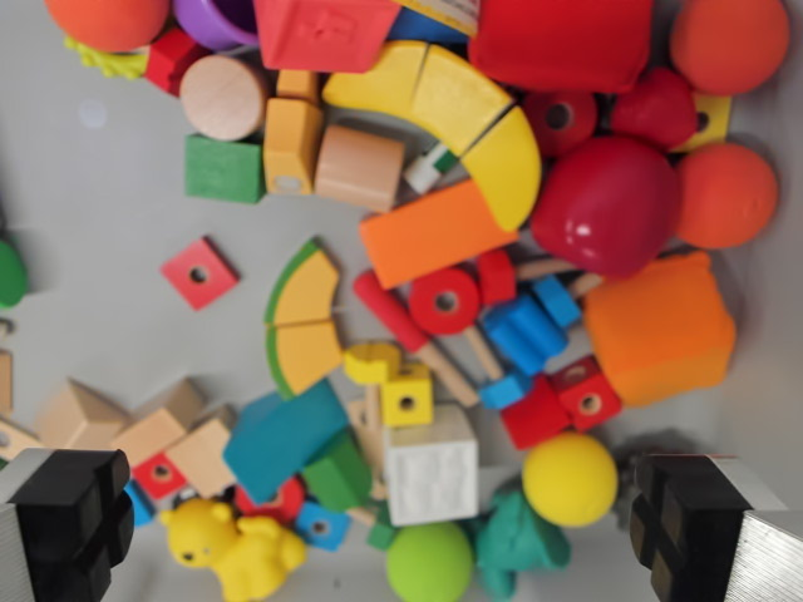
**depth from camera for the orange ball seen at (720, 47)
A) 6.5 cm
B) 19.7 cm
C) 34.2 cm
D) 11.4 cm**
C

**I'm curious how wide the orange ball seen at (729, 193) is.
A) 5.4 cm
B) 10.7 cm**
A

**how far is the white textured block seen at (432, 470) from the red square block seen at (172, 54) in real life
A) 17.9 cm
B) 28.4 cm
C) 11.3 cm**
B

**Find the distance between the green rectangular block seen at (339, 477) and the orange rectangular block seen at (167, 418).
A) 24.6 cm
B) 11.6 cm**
B

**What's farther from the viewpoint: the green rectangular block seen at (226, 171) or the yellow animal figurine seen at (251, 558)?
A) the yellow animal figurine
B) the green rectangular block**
A

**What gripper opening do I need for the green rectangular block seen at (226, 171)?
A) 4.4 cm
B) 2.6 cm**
A

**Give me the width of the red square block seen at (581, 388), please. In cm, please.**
3.2 cm

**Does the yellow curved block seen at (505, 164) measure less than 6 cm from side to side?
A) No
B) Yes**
B

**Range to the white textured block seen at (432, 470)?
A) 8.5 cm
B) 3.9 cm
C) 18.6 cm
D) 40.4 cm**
D

